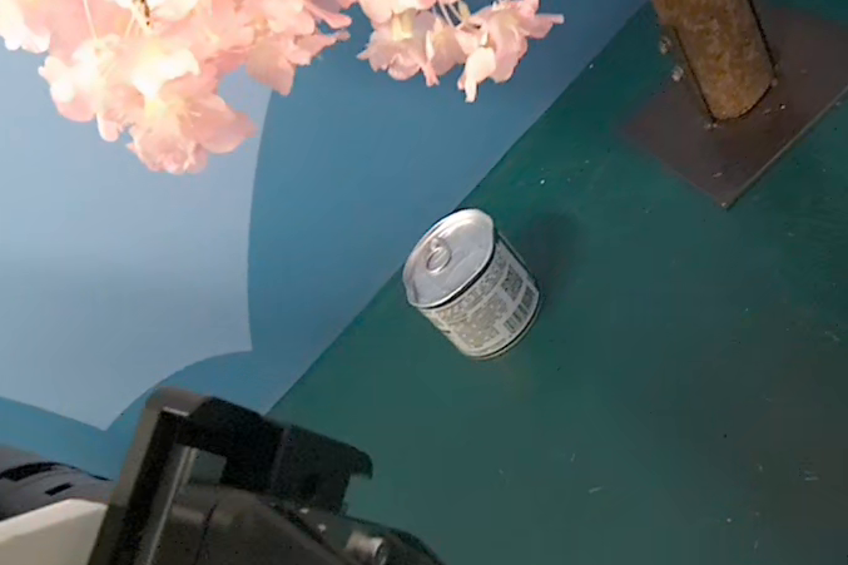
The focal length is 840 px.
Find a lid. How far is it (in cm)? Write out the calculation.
Position in the image: (451, 254)
Endpoints: (408, 299), (489, 218)
Size in pixels = √((489 - 408)² + (299 - 218)²) = 115 px
Actual size ≈ 7.5 cm
Depth = focal length · actual size / size in pixels = 840 · 7.5 / 115 = 54.8 cm
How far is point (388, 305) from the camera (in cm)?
69.5
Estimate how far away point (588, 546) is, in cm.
46.2
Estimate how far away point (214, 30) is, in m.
0.359
